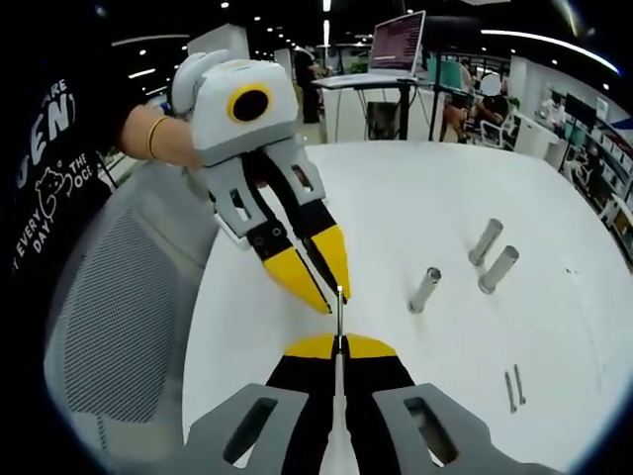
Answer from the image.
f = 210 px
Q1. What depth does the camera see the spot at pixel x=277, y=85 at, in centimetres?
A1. 10cm

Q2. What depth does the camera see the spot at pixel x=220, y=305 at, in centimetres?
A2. 21cm

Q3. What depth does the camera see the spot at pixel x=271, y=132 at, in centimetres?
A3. 13cm

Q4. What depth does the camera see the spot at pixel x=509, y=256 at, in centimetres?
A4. 15cm

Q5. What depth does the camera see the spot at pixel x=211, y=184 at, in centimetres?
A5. 12cm

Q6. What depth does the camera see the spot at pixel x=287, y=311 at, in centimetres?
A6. 21cm

